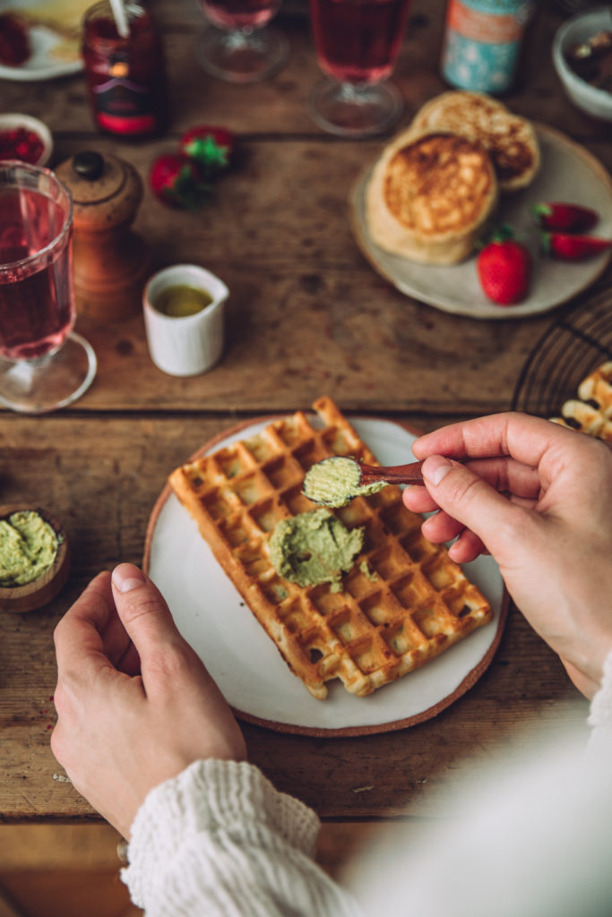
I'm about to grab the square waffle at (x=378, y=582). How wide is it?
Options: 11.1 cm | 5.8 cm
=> 11.1 cm
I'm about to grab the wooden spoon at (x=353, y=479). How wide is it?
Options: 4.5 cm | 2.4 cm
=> 2.4 cm
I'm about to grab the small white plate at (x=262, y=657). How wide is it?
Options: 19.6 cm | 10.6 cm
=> 19.6 cm
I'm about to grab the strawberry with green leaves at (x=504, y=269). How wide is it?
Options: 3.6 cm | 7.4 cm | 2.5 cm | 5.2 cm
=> 3.6 cm
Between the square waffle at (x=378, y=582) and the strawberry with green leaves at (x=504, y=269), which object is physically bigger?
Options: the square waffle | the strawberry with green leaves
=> the square waffle
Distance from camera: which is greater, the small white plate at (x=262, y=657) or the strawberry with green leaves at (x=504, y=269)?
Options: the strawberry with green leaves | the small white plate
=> the strawberry with green leaves
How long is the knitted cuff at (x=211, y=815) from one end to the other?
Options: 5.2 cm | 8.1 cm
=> 8.1 cm
